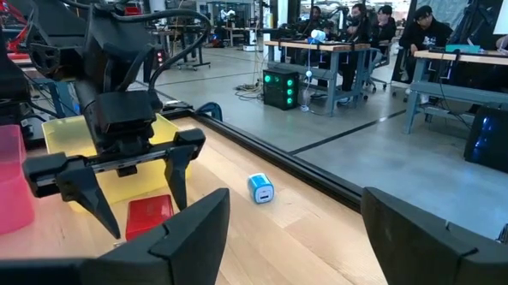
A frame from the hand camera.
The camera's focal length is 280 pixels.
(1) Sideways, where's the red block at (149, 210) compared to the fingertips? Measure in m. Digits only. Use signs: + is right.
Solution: -0.136
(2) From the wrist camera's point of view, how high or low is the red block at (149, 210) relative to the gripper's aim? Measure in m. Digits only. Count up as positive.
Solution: -0.097
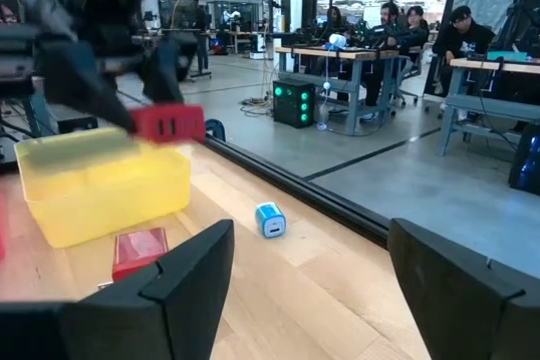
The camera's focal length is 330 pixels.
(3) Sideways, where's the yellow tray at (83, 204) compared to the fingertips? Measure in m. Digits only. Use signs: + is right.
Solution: -0.245
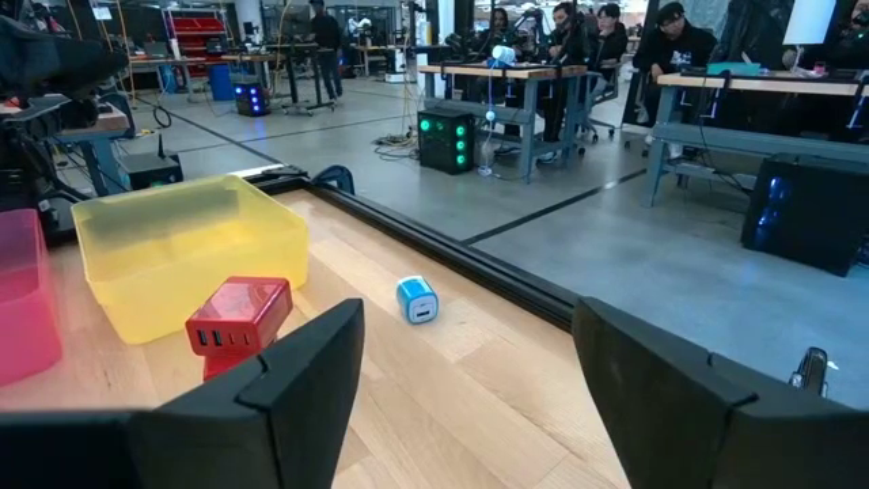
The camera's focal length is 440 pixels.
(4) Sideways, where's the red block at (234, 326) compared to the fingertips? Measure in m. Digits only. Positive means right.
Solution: -0.130
